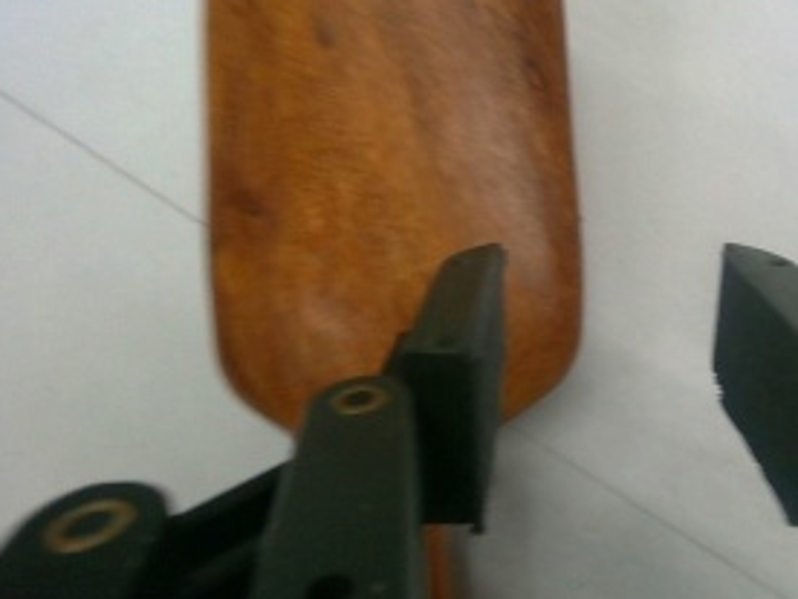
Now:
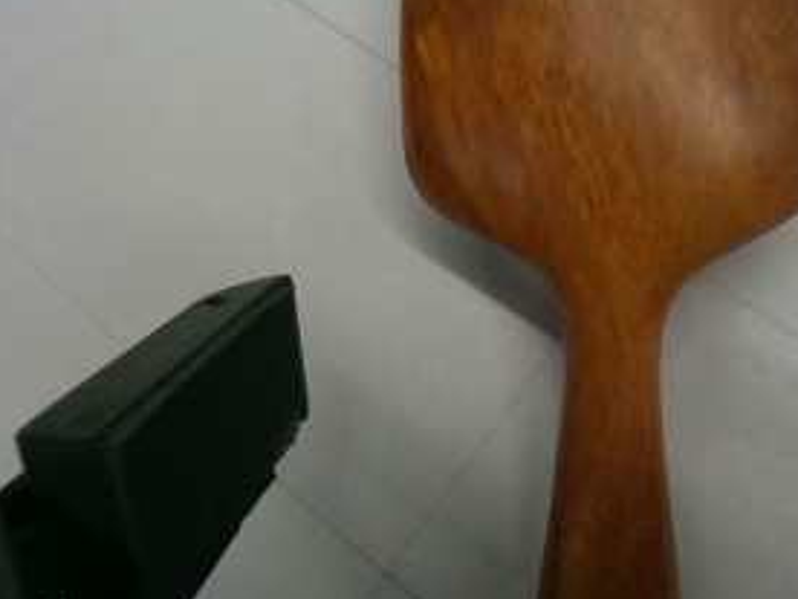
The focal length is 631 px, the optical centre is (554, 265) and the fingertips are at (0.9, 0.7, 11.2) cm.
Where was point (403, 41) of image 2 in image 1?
[208, 258]
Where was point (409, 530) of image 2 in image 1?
out of view
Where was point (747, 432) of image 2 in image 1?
[548, 569]
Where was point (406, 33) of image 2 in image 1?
[210, 253]
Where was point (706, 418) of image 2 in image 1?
[512, 558]
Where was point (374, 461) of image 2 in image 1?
out of view
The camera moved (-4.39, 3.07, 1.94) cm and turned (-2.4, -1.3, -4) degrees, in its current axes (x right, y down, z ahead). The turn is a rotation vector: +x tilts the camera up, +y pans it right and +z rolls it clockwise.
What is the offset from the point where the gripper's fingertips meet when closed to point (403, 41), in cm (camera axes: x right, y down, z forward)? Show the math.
Match in image 1: (208, 258)
Lens distortion: small
Corrected for the turn = (208, 258) rotated by (2.4, 1.3, 4) degrees = (228, 208)
Parallax in x = 228 − 403 = -175 px
Pixels from centre = 228 − 554 = -326 px
Depth = (focal length × move right − pixels from centre × move ahead) / parallax = (631 × (-4.39) − (-326) × 1.94) / (-175) = (-2770.09 − (-632.44)) / (-175) = -2137.65 / (-175) = 12.2 cm
Right of the camera = (x − centre x) × depth / focal length = (403 − 554) × 12.2 / 631 = -2.9 cm
Down from the camera = (y − centre y) × depth / focal length = (41 − 265) × 12.2 / 631 = -4.3 cm
From the fingertips = (right, down, depth) − fingertips = (-2.9, -4.3, 12.2) − (0.9, 0.7, 11.2) = (-3.8, -5.0, 1.0) cm
If I closed now, would that point be between the fingertips? no
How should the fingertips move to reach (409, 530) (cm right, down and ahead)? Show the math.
Match in image 1: out of view, so can't triangulate
Depth by eye ≈ 13.5 cm
Right of the camera = (x − centre x) × depth / focal length = (409 − 554) × 13.5 / 631 = -3.1 cm
Down from the camera = (y − centre y) × depth / focal length = (530 − 265) × 13.5 / 631 = 5.7 cm
From the fingertips = (right, down, depth) − fingertips = (-3.1, 5.7, 13.5) − (0.9, 0.7, 11.2) = (-4.0, 5.0, 2.3) cm
If I closed now, would that point be between the fingertips? no
